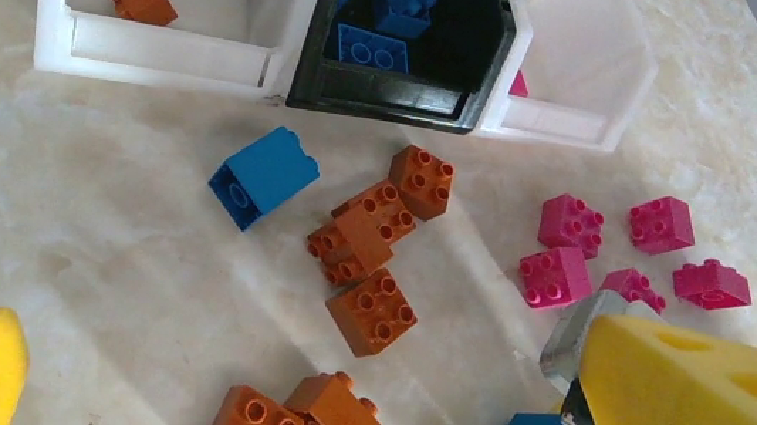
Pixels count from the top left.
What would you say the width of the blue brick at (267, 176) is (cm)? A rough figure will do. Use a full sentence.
Edge to edge, the blue brick at (267, 176) spans 3 centimeters.
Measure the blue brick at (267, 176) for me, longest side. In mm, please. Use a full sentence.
In real life, the blue brick at (267, 176) is about 50 millimeters long.
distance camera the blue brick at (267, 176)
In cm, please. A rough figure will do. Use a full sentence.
The estimated depth of the blue brick at (267, 176) from the camera is 27 centimeters.
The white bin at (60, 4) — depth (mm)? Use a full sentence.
The white bin at (60, 4) has a depth from the camera of 237 millimeters.
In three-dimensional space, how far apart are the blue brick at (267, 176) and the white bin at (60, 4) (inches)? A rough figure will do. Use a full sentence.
Measured in 3D, the distance from the blue brick at (267, 176) to the white bin at (60, 4) is 5 inches.
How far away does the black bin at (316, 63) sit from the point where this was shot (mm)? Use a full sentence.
The distance between the lens and the black bin at (316, 63) is 284 millimeters.
